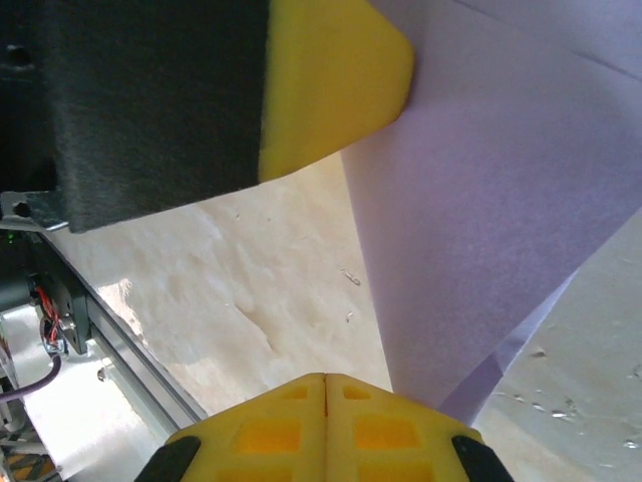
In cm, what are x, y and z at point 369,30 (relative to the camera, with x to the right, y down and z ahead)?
(0.8, -3.7, 6.7)

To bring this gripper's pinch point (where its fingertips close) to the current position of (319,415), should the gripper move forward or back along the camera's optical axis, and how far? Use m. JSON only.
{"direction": "back", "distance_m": 0.023}

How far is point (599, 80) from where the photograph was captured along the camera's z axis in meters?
0.07

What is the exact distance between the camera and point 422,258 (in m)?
0.10

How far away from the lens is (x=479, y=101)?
0.08 meters

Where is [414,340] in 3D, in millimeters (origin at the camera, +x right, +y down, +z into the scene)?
(25, 25, 104)

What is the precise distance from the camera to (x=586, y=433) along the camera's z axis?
82mm

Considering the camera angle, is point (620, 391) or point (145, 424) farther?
point (145, 424)

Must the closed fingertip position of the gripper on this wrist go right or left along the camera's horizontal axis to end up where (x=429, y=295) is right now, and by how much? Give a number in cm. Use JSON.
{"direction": "right", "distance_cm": 2.6}

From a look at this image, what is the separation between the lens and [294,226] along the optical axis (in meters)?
0.12

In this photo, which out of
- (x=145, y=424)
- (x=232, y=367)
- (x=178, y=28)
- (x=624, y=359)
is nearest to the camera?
(x=178, y=28)

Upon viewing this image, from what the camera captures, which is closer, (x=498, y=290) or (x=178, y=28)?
(x=178, y=28)

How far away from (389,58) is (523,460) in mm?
95

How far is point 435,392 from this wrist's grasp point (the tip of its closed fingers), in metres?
0.03

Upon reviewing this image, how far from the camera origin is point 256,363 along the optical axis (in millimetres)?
160

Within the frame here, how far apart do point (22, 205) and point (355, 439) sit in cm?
7.2

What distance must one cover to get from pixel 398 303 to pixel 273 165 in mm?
56

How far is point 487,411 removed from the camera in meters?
0.10

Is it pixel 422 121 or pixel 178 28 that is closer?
pixel 178 28

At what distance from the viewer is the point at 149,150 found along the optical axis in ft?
0.20

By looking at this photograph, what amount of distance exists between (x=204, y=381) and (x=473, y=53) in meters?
0.18

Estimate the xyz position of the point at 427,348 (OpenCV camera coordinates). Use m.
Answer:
(0.028, 0.027, 0.102)

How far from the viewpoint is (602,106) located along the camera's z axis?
0.214 ft

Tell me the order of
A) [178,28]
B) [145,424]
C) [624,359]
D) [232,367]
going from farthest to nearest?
[145,424] → [232,367] → [624,359] → [178,28]

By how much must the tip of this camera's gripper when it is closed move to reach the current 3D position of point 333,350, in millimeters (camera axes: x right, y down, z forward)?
(3, -1, 34)

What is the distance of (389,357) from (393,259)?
3.0 centimetres

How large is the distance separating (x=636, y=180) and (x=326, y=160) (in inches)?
2.66
